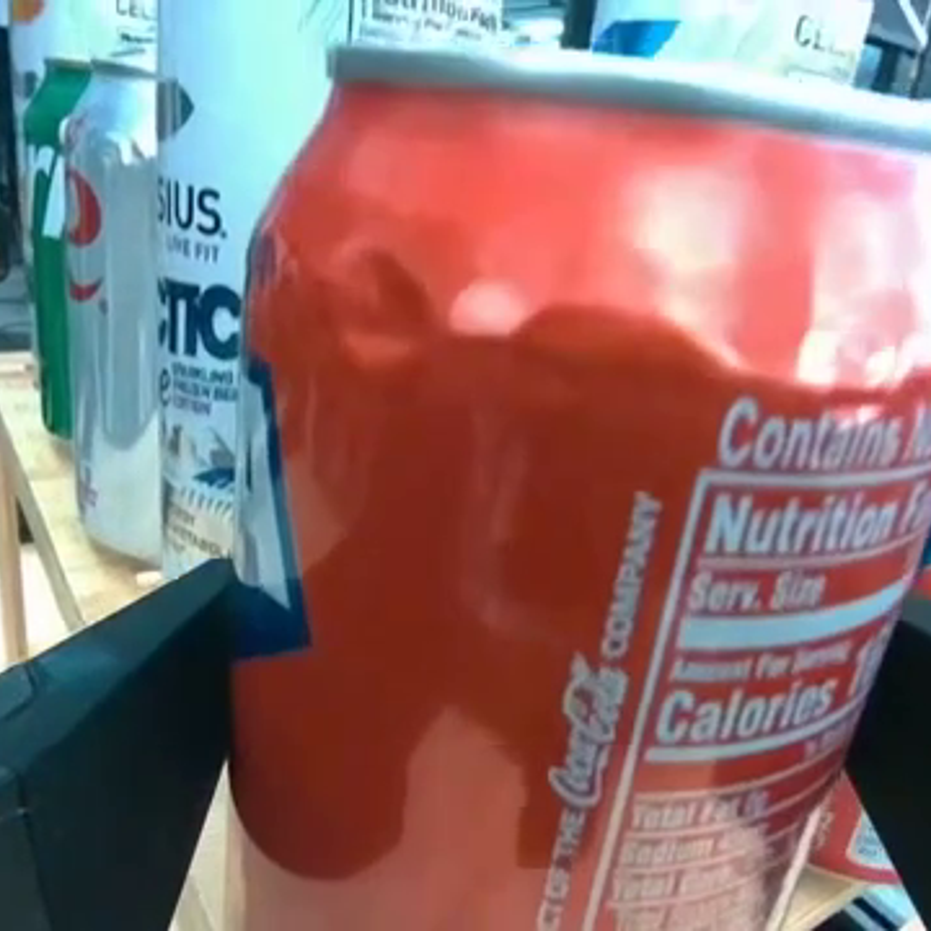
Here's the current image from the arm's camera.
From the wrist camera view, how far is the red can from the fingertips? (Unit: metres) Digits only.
0.054

